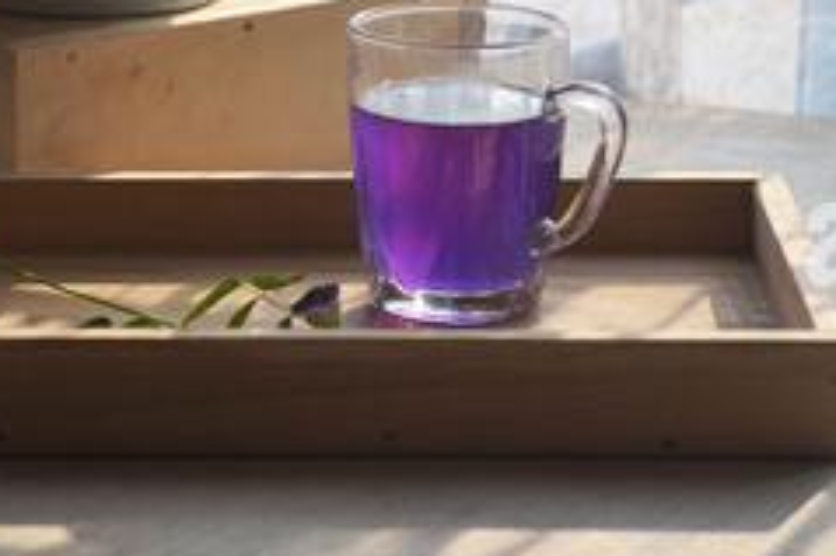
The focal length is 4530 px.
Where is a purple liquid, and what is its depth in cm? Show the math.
Pixel: (452, 183)
Endpoints: (452, 295), (456, 82)
Apparent size = sqrt((456 - 452)^2 + (295 - 82)^2) = 213 px
Real size ≈ 8.2 cm
Distance from the camera = focal length * real size / apparent size = 4530 * 8.2 / 213 = 174.4 cm
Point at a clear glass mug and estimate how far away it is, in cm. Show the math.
Pixel: (470, 155)
Endpoints: (466, 5), (470, 323)
Apparent size = sqrt((470 - 466)^2 + (323 - 5)^2) = 318 px
Real size ≈ 12.2 cm
Distance from the camera = focal length * real size / apparent size = 4530 * 12.2 / 318 = 173.8 cm
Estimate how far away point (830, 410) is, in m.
1.670
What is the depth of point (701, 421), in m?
1.667
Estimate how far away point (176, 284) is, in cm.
181.9
